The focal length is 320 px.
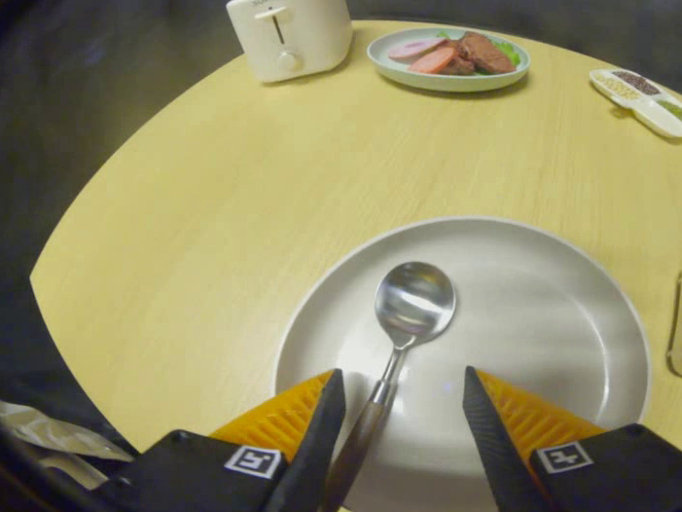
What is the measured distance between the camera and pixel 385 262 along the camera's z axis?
18.7 centimetres

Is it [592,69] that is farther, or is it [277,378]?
[592,69]

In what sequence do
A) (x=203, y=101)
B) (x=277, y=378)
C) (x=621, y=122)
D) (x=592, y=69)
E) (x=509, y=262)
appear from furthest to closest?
1. (x=203, y=101)
2. (x=592, y=69)
3. (x=621, y=122)
4. (x=509, y=262)
5. (x=277, y=378)

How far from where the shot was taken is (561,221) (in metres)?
0.191

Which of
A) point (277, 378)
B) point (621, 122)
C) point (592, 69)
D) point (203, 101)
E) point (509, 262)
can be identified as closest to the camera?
point (277, 378)

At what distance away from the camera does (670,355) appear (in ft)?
0.375

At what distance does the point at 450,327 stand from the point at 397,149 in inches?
7.15

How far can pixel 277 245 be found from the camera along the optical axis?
24.1 centimetres

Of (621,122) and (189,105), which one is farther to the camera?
(189,105)

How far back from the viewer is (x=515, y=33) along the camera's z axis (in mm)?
392

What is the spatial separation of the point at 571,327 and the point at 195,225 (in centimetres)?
31.2

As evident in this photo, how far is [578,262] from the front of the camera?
5.94 inches

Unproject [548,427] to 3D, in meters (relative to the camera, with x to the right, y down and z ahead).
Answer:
(0.065, 0.068, 0.075)

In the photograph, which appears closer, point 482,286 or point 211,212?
point 482,286

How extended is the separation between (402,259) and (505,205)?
0.320 ft

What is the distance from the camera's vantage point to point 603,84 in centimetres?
23.9

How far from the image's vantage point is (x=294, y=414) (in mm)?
108

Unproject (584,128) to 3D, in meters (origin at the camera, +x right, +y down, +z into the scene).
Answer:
(0.235, -0.150, 0.226)

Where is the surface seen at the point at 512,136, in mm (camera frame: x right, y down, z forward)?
(150, -127, 241)

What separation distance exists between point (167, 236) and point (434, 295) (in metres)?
0.253

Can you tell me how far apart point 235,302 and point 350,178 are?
0.144 metres

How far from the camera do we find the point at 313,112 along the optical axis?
1.064 ft

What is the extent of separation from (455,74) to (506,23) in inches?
13.28
